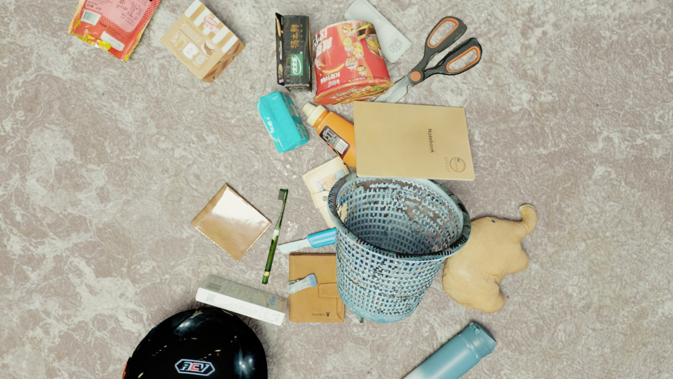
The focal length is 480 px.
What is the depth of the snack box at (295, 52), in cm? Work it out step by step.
Opposite edges: (292, 15), (294, 92)
Physical size ≈ 12.8 cm
Size in pixels = sqrt((294 - 292)^2 + (92 - 15)^2) = 77 px
Depth = focal length * physical size / size in pixels = 480 * 12.8 / 77 = 79.8 cm
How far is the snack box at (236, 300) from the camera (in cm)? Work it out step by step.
Opposite edges: (200, 286), (285, 313)
Physical size ≈ 16.3 cm
Size in pixels = sqrt((285 - 200)^2 + (313 - 286)^2) = 89 px
Depth = focal length * physical size / size in pixels = 480 * 16.3 / 89 = 87.9 cm
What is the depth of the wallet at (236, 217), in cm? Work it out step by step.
Opposite edges: (207, 203), (253, 243)
Physical size ≈ 11.4 cm
Size in pixels = sqrt((253 - 207)^2 + (243 - 203)^2) = 61 px
Depth = focal length * physical size / size in pixels = 480 * 11.4 / 61 = 89.7 cm
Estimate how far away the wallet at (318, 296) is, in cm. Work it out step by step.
Opposite edges: (316, 253), (316, 322)
Physical size ≈ 13.0 cm
Size in pixels = 322 - 253 = 69 px
Depth = focal length * physical size / size in pixels = 480 * 13.0 / 69 = 90.4 cm
